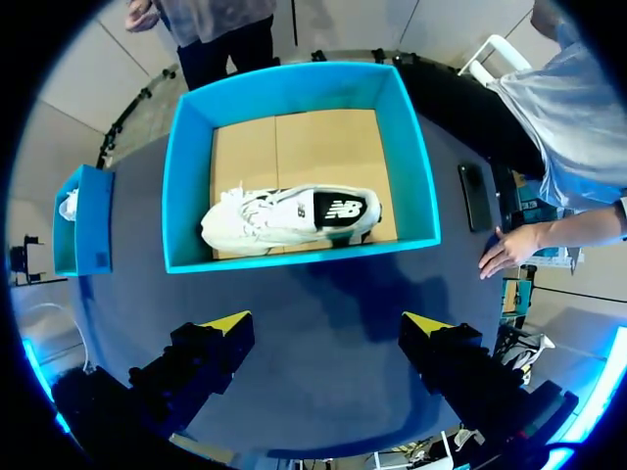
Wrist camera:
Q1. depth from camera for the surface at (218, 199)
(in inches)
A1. Looks like 14.1 in.

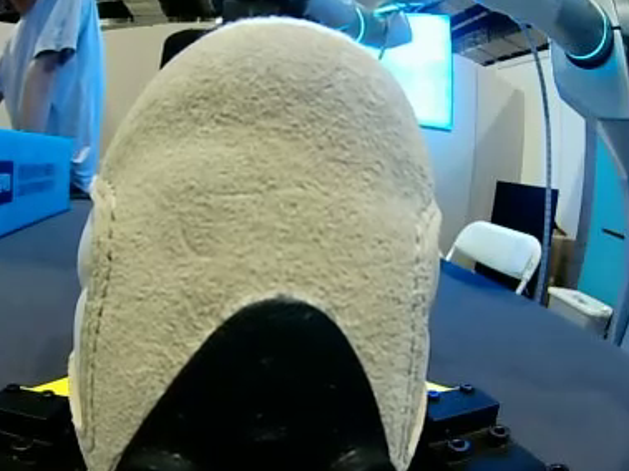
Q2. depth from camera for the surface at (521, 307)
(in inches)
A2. Looks like 13.2 in.

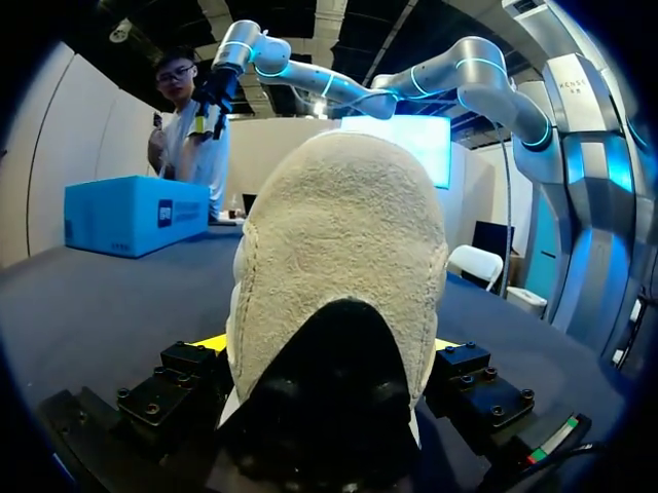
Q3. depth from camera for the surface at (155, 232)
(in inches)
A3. Looks like 12.6 in.

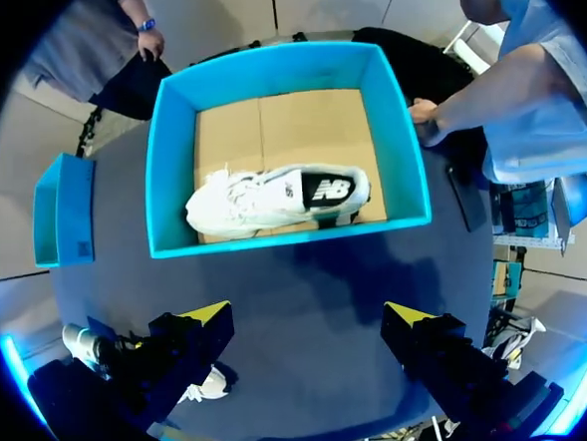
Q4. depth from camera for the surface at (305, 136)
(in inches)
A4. Looks like 14.6 in.

